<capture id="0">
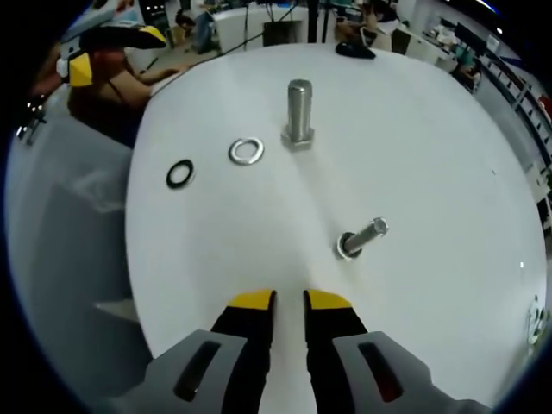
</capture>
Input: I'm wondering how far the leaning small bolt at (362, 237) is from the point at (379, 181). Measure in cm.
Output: 9 centimeters
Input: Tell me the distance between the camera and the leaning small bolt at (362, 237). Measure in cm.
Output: 9 centimeters
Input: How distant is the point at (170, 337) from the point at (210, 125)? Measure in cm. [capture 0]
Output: 23 centimeters
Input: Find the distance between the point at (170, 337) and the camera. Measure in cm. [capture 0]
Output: 11 centimeters
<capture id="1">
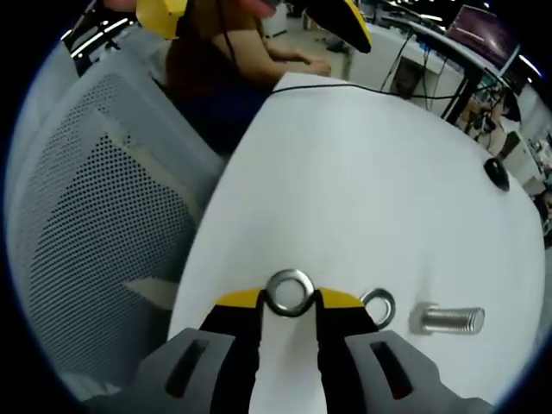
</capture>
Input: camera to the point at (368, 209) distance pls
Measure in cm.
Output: 15 centimeters
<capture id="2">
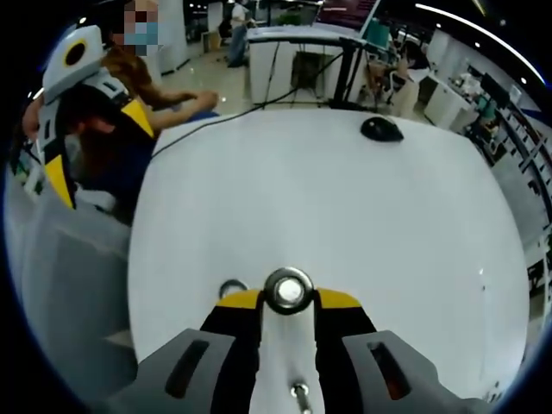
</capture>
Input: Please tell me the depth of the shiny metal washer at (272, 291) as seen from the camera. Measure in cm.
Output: 13 centimeters
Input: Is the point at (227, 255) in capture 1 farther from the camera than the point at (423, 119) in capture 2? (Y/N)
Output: N
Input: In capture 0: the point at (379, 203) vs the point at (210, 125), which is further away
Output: the point at (210, 125)
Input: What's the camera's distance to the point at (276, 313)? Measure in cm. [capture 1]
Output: 12 centimeters
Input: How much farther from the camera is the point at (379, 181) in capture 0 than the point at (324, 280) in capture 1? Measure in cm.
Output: 3 centimeters
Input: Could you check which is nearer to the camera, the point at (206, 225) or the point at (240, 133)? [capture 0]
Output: the point at (206, 225)
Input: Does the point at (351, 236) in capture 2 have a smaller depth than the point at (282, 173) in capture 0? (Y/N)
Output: N
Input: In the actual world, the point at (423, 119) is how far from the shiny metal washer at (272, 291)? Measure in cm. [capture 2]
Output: 310 centimeters
